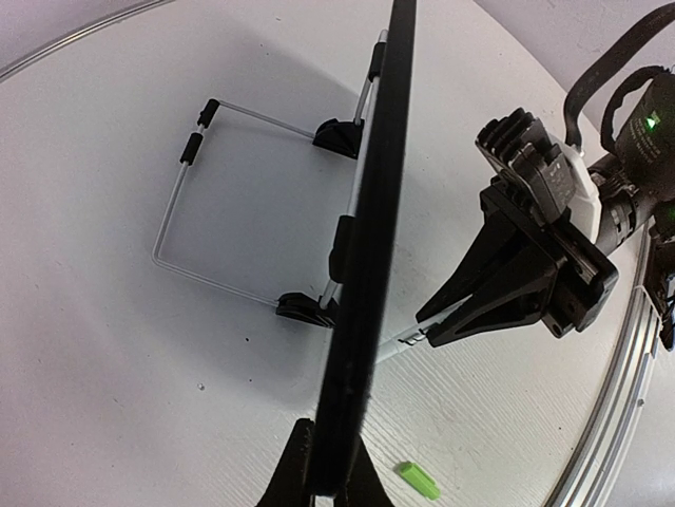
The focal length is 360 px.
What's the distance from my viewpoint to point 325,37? I'd estimate 15.3 in.
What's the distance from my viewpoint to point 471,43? I'd estimate 19.7 in.
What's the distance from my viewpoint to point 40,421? I'd estimate 7.0 in.
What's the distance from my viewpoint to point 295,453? I'd estimate 2.8 in.
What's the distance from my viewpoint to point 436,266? I'd estimate 12.4 in.
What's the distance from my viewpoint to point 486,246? I'd estimate 7.7 in.
